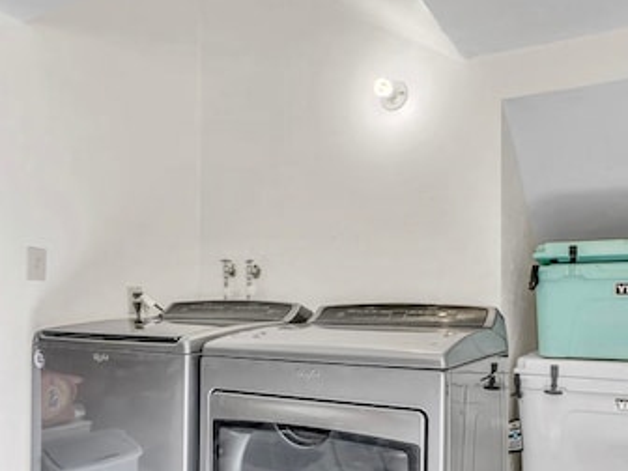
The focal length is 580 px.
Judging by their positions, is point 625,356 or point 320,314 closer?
point 625,356

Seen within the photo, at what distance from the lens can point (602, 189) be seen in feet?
7.46

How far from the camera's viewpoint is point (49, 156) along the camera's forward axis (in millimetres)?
2274

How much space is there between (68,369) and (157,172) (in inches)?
42.2

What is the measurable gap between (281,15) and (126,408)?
74.9 inches

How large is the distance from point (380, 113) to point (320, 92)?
13.5 inches

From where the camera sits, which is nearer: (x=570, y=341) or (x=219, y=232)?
(x=570, y=341)

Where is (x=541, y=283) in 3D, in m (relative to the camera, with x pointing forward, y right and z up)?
(2.04, 0.82, -0.18)

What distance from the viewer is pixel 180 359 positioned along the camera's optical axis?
5.77 ft

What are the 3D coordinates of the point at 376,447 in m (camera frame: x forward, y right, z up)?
(1.48, 0.17, -0.57)

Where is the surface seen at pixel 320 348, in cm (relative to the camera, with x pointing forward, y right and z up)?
(157, 2, -32)

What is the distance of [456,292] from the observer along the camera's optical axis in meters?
2.15

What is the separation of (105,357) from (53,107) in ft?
3.34

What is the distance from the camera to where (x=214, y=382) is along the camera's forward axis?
1730 millimetres

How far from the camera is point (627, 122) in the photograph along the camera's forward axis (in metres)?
2.04

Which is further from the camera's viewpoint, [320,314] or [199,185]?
[199,185]

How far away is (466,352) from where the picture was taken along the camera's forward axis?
61.0 inches

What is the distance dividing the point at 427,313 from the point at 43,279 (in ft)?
4.69

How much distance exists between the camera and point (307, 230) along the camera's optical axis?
2.59 meters

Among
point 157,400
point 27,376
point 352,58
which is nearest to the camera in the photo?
point 157,400

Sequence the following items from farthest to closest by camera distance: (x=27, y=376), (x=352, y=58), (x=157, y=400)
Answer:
(x=352, y=58)
(x=27, y=376)
(x=157, y=400)

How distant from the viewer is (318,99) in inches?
104

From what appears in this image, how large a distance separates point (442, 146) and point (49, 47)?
1.54 m
